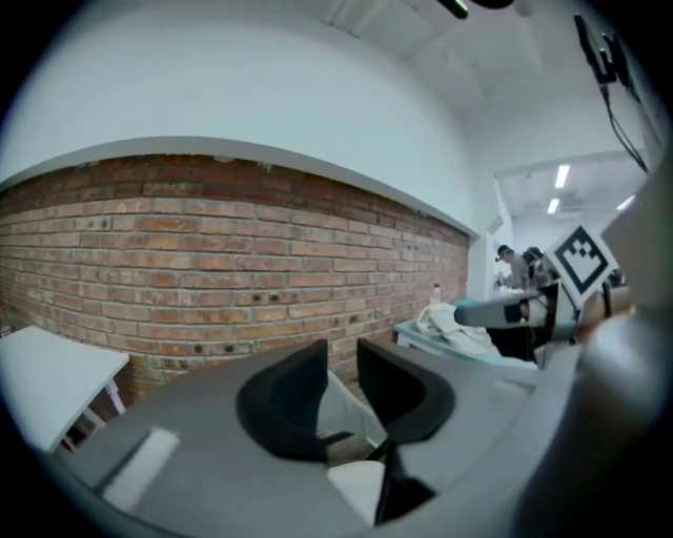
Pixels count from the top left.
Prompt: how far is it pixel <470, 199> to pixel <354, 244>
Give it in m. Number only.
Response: 1.251

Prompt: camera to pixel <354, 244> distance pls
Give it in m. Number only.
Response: 0.696

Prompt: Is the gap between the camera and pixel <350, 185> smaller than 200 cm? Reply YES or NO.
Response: YES

